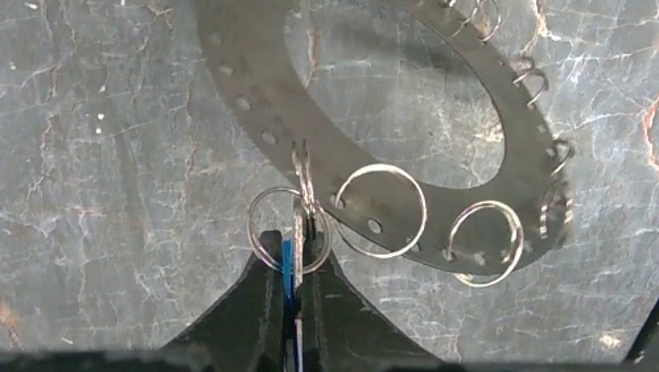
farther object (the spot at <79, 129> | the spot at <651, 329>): The spot at <651, 329>.
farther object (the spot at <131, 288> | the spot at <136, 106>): The spot at <131, 288>.
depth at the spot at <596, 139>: 264 mm.
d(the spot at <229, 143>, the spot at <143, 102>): 43 mm.
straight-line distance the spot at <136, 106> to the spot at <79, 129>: 31 mm.
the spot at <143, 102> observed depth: 258 mm.
